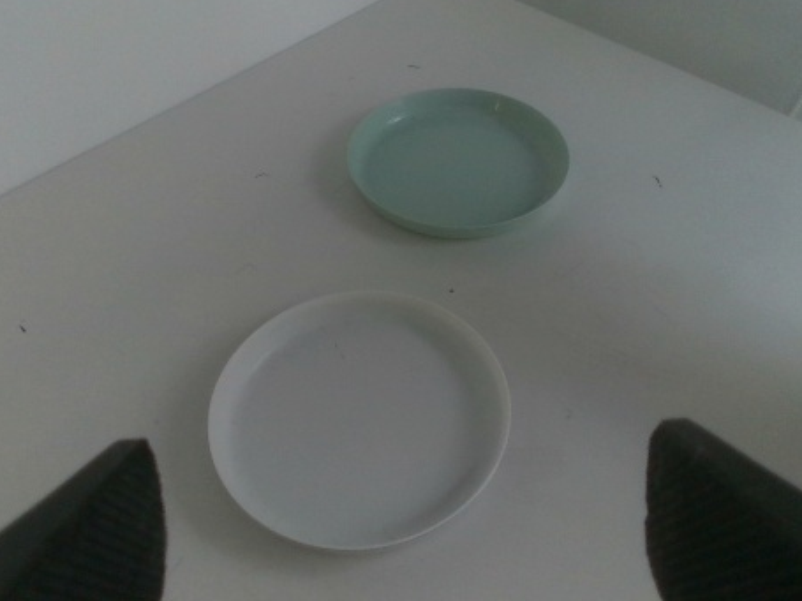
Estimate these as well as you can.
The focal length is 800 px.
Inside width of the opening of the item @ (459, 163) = 18.0 centimetres
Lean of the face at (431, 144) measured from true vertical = 89°
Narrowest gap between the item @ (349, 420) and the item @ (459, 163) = 7.4 centimetres
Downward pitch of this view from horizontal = 47°
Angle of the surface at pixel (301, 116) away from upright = 90°
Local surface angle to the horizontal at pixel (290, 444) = 1°
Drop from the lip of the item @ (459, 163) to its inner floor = 1.8 centimetres
